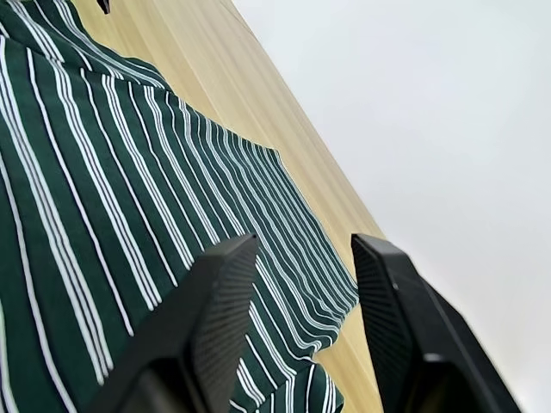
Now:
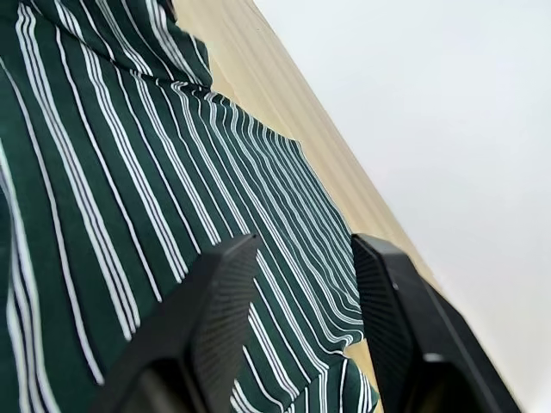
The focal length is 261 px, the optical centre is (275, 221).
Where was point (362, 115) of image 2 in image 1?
[341, 123]
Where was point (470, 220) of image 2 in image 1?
[444, 224]
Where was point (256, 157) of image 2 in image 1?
[231, 168]
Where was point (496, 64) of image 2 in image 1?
[466, 74]
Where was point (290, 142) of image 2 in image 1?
[268, 151]
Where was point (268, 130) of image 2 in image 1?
[243, 140]
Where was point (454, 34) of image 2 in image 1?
[426, 46]
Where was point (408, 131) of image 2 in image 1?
[385, 138]
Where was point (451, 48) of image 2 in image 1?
[424, 59]
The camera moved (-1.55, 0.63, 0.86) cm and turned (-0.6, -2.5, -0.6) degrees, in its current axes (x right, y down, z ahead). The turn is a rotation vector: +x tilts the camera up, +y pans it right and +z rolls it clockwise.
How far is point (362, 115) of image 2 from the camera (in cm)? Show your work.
Match in image 1: (341, 123)
Lens distortion: small
With the camera's turn undone = (341, 123) rotated by (0.6, 2.5, 0.6) degrees = (355, 119)
Shift in x = 355 - 362 = -7 px, too small to triangulate
Depth: about 66.3 cm
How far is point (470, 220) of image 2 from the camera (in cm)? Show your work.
Match in image 1: (444, 224)
Lens distortion: small
With the camera's turn undone = (444, 224) rotated by (0.6, 2.5, 0.6) degrees = (461, 223)
Shift in x = 461 - 470 = -9 px, too small to triangulate
Depth: about 60.0 cm
